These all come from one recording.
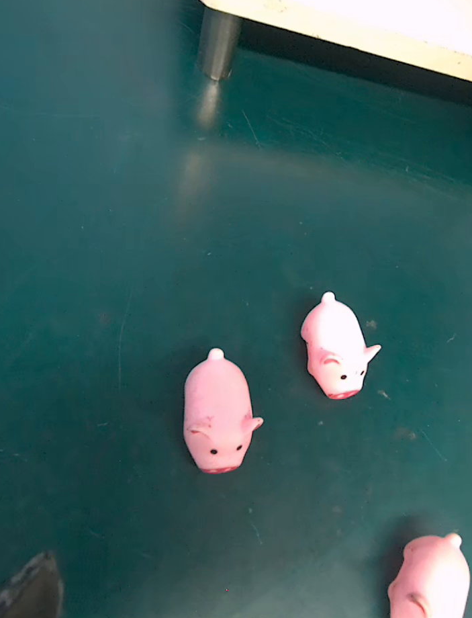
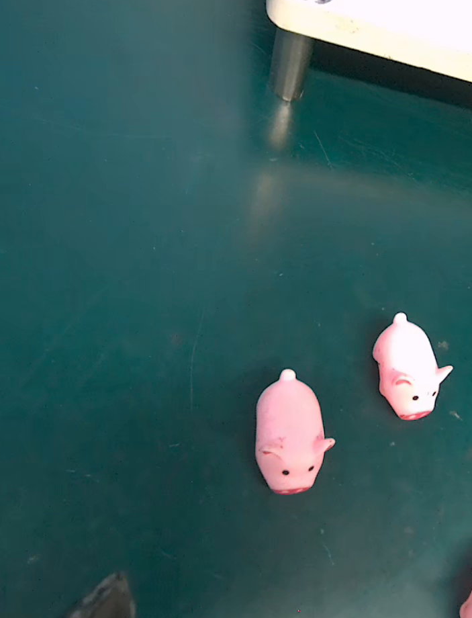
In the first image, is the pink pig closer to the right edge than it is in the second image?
no
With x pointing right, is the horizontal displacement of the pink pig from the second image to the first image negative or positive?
negative
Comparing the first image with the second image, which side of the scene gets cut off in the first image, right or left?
left
